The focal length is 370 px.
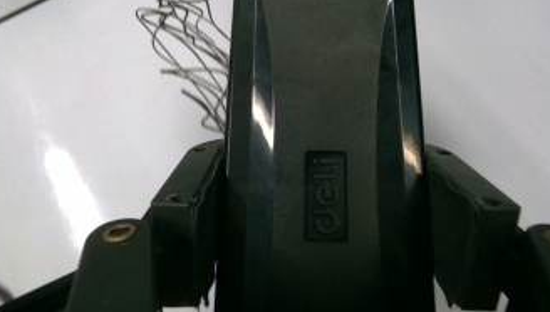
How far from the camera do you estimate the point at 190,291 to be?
0.213 ft

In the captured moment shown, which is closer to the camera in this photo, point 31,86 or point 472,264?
point 472,264

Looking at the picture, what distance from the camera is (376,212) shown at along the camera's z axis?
7.4 centimetres

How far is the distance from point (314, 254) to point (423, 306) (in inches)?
0.93

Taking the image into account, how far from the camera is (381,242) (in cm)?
7.3

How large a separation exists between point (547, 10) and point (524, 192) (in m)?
0.102

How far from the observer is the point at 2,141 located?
17.1 centimetres

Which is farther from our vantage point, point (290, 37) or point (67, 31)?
point (67, 31)

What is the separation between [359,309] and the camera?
0.071 meters

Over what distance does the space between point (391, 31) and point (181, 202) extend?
0.060m

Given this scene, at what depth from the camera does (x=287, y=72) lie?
80 millimetres

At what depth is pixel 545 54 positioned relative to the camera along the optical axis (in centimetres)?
17.5

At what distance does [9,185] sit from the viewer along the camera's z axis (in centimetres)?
16.4

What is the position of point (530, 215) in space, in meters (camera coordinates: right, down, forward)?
(0.106, 0.025, 0.150)

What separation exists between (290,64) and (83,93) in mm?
138

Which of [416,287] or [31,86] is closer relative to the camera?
[416,287]

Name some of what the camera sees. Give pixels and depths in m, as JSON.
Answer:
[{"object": "scribble", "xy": [191, 46], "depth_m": 0.182}, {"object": "eraser", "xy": [324, 146], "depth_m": 0.077}]

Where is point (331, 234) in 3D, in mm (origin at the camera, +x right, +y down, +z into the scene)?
(11, 15, 73)
